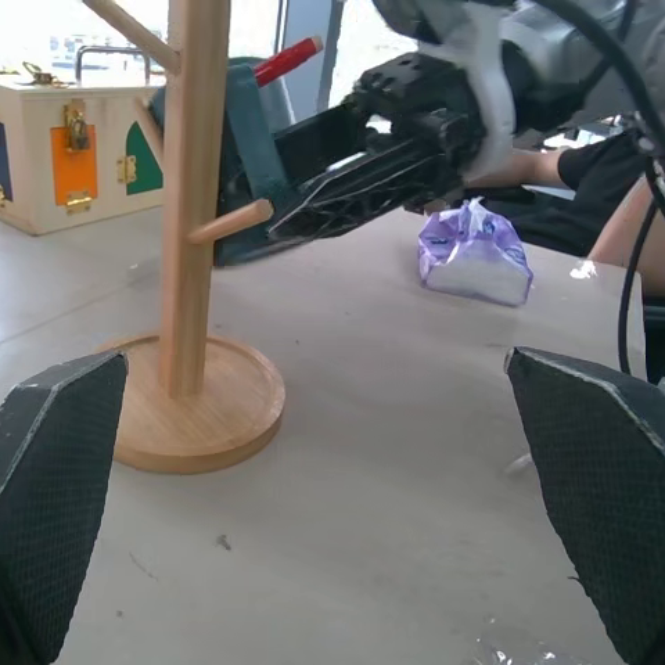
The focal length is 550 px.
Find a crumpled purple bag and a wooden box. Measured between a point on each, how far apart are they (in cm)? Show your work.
Crumpled purple bag: at (473, 254), depth ~ 47.8 cm
Wooden box: at (49, 146), depth ~ 47.7 cm
Difference across the image ~ 38.3 cm
Depth difference = 47.8 - 47.7 = 0.1 cm
Distance = sqrt(difference across the image**2 + depth difference**2) = sqrt(38.3**2 + 0.1**2) = 38.3 cm
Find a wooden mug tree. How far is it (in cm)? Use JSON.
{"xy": [193, 236], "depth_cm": 24.6}
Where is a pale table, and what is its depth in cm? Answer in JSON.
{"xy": [381, 459], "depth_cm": 29.1}
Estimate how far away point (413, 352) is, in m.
0.40
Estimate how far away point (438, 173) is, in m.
0.25
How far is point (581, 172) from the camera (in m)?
1.00
